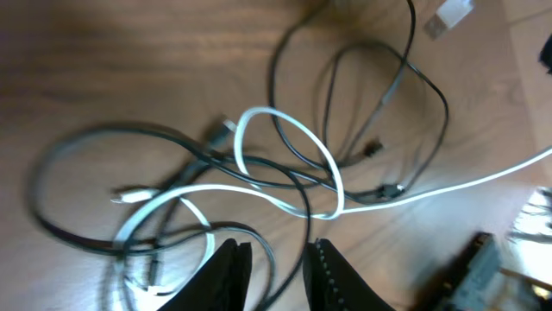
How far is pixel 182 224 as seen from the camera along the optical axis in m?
0.234

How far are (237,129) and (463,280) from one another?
1.347ft

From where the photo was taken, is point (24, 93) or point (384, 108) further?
point (384, 108)

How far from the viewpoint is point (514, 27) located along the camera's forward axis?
24.65 inches

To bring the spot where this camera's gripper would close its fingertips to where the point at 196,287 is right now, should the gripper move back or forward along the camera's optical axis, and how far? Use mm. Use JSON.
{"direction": "back", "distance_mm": 32}

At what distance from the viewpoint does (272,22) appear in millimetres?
295

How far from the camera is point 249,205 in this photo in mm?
268

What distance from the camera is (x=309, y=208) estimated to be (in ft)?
0.987

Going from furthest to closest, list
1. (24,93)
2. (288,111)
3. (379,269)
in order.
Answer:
(379,269) → (288,111) → (24,93)

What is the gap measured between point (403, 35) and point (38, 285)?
49.5cm

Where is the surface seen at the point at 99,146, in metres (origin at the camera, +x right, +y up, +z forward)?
(-0.133, 0.007, 0.207)

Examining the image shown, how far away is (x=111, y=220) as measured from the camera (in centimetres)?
20.8

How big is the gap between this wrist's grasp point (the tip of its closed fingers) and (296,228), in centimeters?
20.5

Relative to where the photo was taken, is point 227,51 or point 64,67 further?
point 227,51

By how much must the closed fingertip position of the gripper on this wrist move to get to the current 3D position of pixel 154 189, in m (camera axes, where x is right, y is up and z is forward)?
(-0.098, 0.007, 0.129)

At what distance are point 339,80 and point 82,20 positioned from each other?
25.9cm

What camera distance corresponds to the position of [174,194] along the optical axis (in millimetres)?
232

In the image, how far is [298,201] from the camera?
0.298 metres

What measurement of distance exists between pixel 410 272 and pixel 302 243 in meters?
0.196

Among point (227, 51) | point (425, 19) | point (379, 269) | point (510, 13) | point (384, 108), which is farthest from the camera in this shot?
point (510, 13)

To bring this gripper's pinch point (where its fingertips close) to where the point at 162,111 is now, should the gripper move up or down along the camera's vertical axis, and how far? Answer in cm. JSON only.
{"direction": "up", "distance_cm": 7.0}

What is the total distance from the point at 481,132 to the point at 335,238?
41.1 cm

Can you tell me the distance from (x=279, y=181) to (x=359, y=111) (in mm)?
149

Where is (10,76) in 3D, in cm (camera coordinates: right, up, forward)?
(-17.7, 5.3, 18.3)

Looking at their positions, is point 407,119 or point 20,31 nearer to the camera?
point 20,31

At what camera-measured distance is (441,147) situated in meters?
0.453

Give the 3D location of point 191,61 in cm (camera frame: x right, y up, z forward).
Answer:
(-7.7, 8.4, 24.8)
